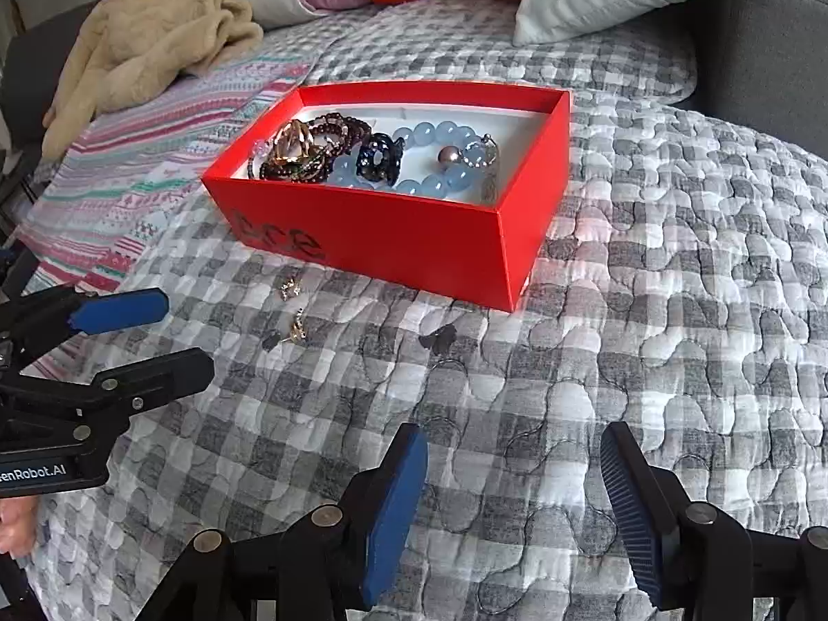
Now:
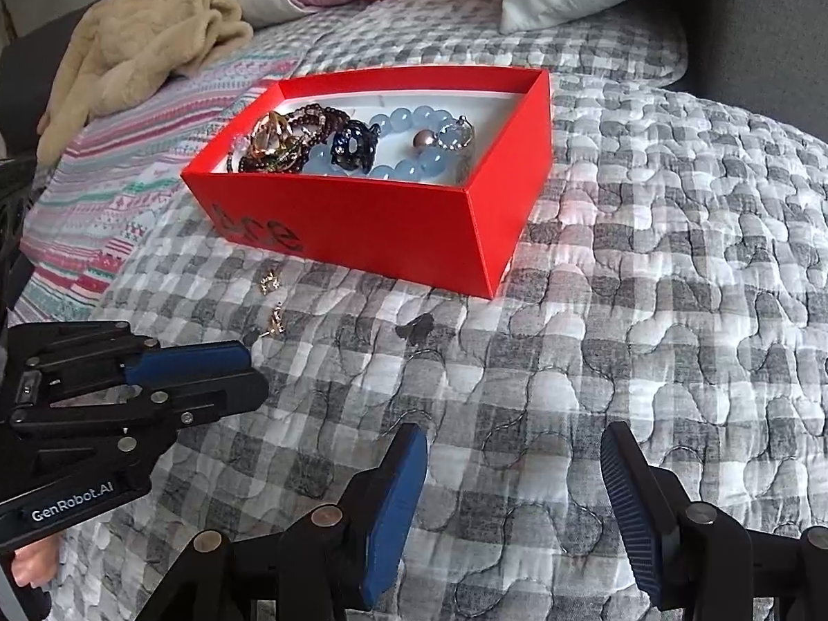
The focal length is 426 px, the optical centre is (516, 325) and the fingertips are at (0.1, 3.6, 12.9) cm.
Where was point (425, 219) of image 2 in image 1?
[451, 234]
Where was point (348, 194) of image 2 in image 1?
[374, 207]
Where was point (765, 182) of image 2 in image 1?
[771, 202]
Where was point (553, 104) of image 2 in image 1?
[570, 122]
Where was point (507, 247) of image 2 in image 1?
[527, 263]
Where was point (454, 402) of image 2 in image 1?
[477, 411]
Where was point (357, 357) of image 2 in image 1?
[380, 365]
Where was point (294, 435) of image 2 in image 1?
[317, 439]
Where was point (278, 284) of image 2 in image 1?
[299, 290]
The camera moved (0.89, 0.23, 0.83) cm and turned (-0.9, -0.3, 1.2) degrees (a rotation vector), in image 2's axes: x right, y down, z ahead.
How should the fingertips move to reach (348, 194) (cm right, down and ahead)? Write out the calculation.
Same point in image 1: (374, 207)
Lens distortion: too large to triangulate
Depth ~ 14.3 cm
Right of the camera ~ -6.2 cm
Down from the camera ~ -4.8 cm
From the fingertips = (right, down, depth) - fingertips = (-6.2, -4.8, 14.3) - (0.1, 3.6, 12.9) = (-6.3, -8.4, 1.4) cm
If I closed now, would that point be between the fingertips? no
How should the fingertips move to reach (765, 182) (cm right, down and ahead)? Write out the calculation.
Same point in image 1: (771, 202)
Lens distortion: too large to triangulate
Depth ~ 20.4 cm
Right of the camera ~ 14.3 cm
Down from the camera ~ -8.2 cm
From the fingertips = (right, down, depth) - fingertips = (14.3, -8.2, 20.4) - (0.1, 3.6, 12.9) = (14.2, -11.8, 7.5) cm
If I closed now, would that point be between the fingertips? no
